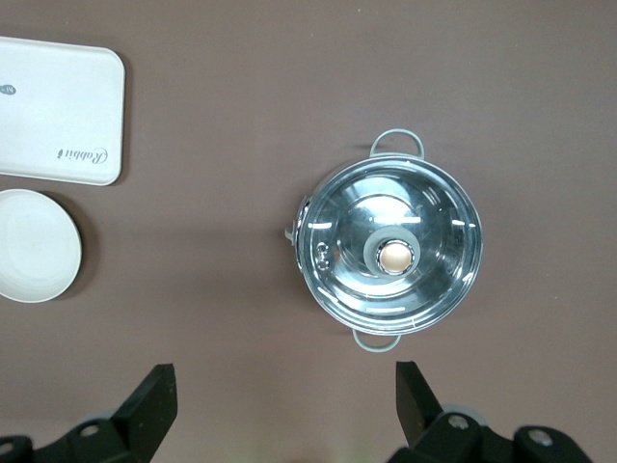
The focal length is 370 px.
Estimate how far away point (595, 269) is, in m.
0.613
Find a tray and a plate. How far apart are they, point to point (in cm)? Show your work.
Tray: pixel (61, 89), depth: about 61.4 cm
Plate: pixel (40, 235), depth: about 65.4 cm
Gap in the image plane: about 25.2 cm
Depth gap = 65.4 - 61.4 = 4.0 cm
Distance = sqrt(gap in the image plane^2 + depth gap^2) = sqrt(25.2^2 + 4.0^2) = 25.5 cm
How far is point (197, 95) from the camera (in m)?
0.607
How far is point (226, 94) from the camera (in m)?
0.604
